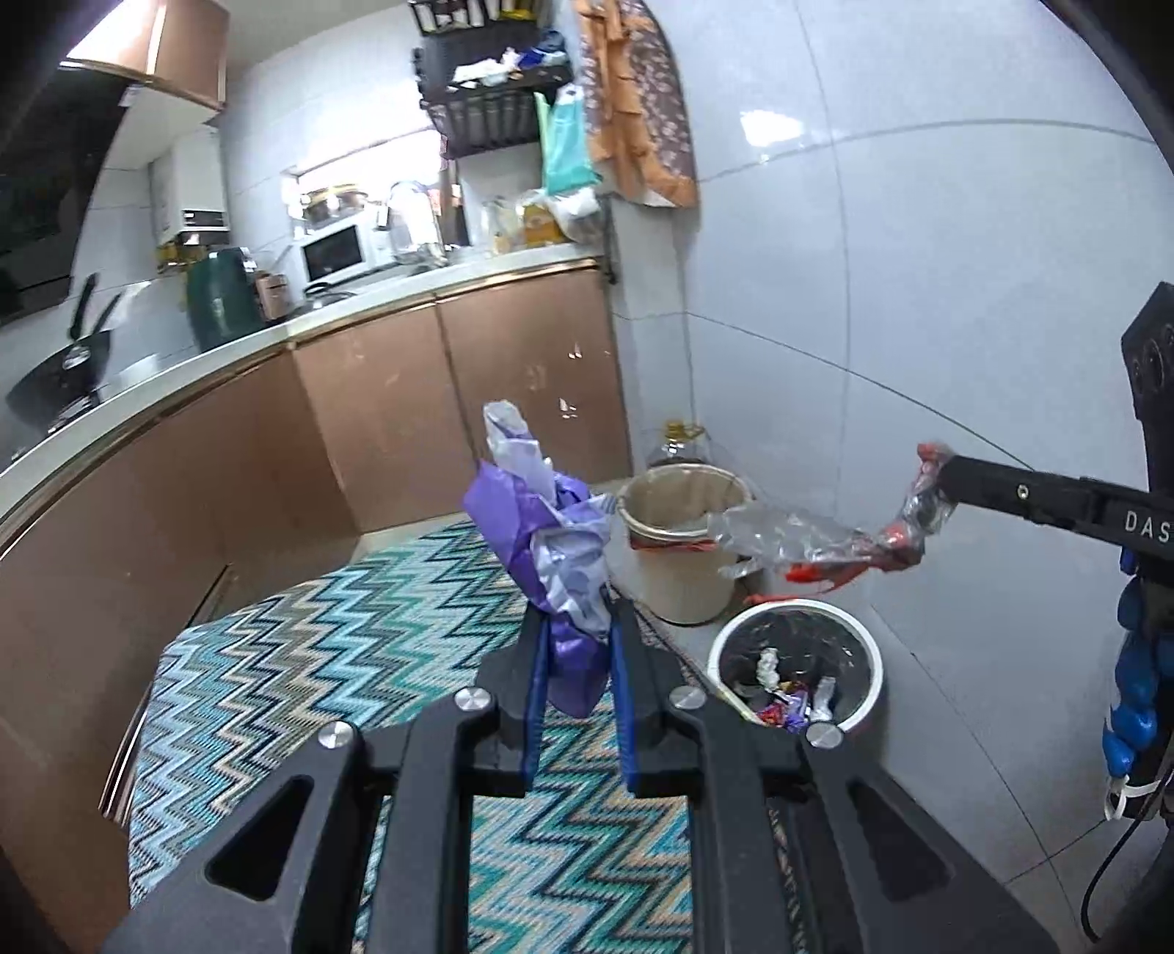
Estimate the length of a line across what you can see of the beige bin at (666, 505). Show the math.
Physical span ≈ 35.6 cm
Edges: (661, 617), (691, 463)
Apparent span = √((691 − 661)² + (617 − 463)²) = 157 px
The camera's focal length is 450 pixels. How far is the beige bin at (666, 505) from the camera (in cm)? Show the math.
Depth = focal length × physical span / apparent span = 450 × 35.6 / 157 = 102.0 cm
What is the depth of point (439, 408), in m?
1.215
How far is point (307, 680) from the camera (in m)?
0.362
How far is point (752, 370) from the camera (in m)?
0.763
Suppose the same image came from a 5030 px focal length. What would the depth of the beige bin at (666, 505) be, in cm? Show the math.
Depth = focal length × physical span / apparent span = 5030 × 35.6 / 157 = 1140.6 cm
